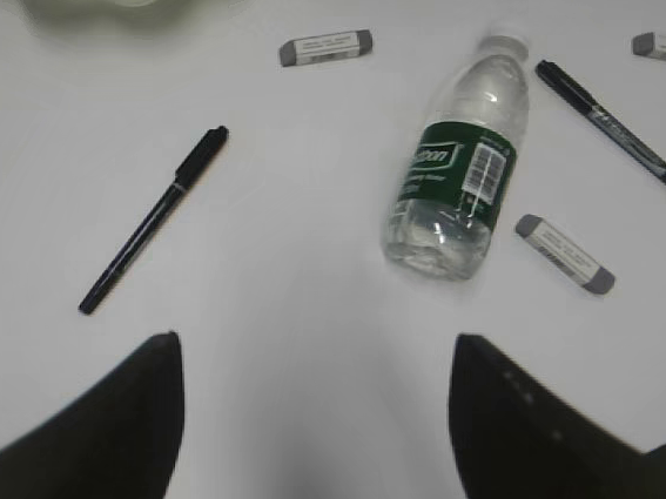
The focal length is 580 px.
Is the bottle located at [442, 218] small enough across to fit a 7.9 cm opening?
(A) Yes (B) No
A
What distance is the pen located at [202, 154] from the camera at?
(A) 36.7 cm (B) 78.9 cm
A
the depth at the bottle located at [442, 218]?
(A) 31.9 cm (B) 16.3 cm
A
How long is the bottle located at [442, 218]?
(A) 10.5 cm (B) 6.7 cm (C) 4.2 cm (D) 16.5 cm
D
